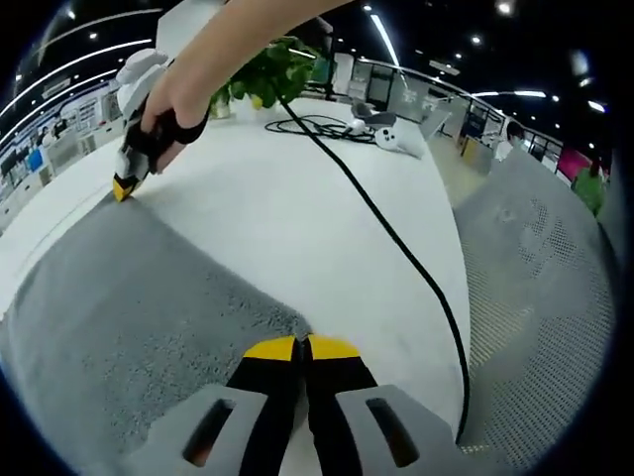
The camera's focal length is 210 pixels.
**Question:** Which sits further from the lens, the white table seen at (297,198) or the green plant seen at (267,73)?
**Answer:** The green plant.

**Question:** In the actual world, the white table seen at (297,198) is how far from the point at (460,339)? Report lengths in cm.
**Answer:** 22.6 cm.

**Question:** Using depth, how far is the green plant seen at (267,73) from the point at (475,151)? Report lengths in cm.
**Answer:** 571.4 cm.

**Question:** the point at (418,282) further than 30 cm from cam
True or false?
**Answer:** False.

